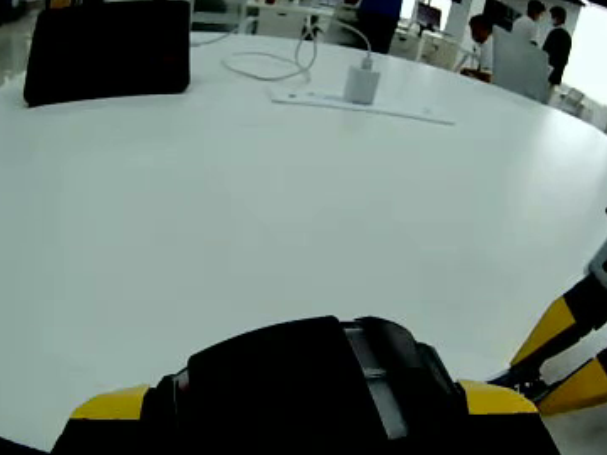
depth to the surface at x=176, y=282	7.4 inches.
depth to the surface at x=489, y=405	3.2 inches.
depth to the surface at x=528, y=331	7.8 inches.
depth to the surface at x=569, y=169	20.4 inches.
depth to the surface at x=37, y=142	11.0 inches.
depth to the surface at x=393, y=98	23.2 inches.
